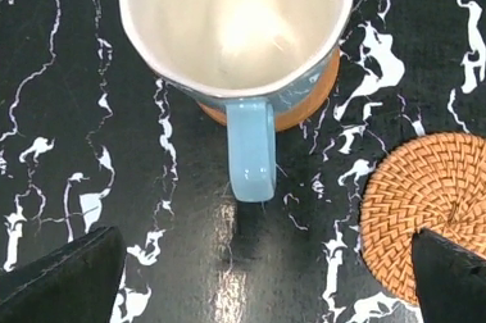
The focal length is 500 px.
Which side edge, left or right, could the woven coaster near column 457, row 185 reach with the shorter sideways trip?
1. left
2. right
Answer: 2
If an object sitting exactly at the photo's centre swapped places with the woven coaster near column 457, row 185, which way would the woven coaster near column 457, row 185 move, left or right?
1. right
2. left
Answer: 2
